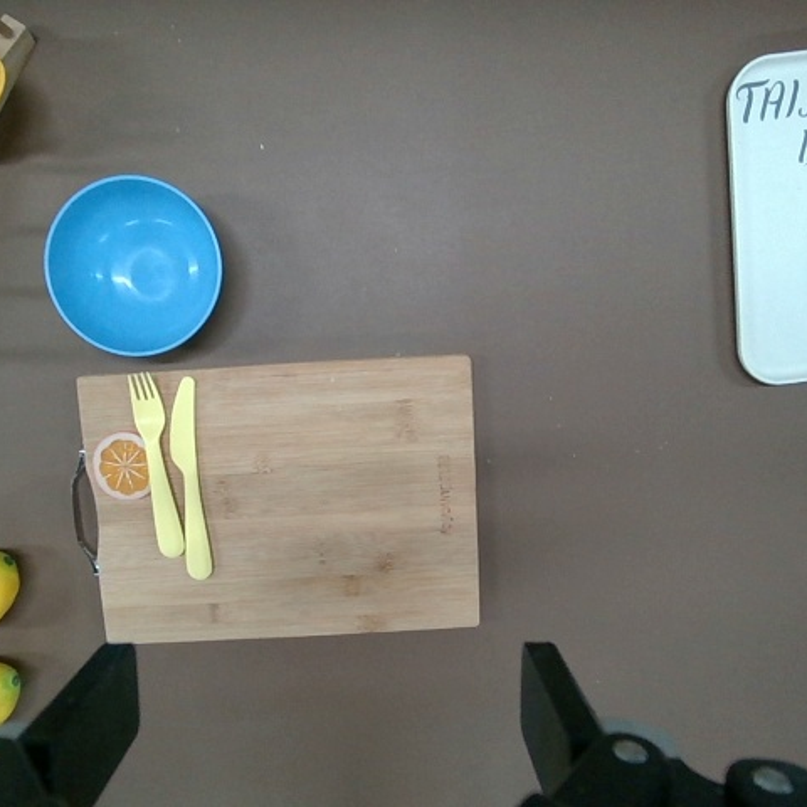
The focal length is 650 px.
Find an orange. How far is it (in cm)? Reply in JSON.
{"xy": [121, 471], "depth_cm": 54.7}
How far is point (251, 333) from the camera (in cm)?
55.0
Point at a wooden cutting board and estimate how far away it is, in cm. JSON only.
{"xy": [338, 463], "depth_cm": 54.9}
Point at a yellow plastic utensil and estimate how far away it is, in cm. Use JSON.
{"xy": [148, 407], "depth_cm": 53.9}
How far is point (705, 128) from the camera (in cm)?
53.0
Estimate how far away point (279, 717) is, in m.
0.591
